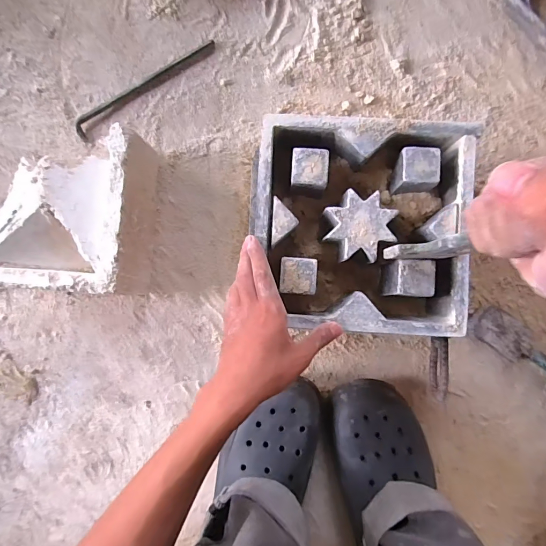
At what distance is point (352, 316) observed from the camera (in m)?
0.395

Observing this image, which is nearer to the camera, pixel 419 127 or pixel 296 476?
pixel 419 127

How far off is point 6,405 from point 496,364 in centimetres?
69.8

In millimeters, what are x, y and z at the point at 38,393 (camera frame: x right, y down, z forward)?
(-333, 172, 531)

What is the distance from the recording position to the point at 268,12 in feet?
1.741

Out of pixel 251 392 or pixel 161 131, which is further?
pixel 161 131

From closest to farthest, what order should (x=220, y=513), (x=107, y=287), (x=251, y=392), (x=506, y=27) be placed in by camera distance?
(x=251, y=392)
(x=220, y=513)
(x=107, y=287)
(x=506, y=27)

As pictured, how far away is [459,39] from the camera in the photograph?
0.522m

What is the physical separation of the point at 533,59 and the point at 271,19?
37.0 centimetres

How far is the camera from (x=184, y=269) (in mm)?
528

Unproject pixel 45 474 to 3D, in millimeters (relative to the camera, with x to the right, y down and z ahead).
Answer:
(-322, 287, 530)

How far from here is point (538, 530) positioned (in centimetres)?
51.8

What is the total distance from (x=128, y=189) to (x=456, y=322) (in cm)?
39.8

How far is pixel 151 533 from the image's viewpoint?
11.12 inches

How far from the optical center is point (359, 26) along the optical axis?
524 millimetres

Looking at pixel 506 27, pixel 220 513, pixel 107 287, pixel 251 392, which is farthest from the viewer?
pixel 506 27

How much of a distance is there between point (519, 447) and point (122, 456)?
21.75 inches

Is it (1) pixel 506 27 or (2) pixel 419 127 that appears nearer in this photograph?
(2) pixel 419 127

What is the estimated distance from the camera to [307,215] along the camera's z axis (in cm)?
46.2

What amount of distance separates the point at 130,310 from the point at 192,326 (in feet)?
0.294

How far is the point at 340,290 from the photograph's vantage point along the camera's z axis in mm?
465

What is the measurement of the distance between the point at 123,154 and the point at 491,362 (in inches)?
21.77

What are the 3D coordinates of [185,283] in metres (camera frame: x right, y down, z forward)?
(-0.123, 0.016, 0.528)
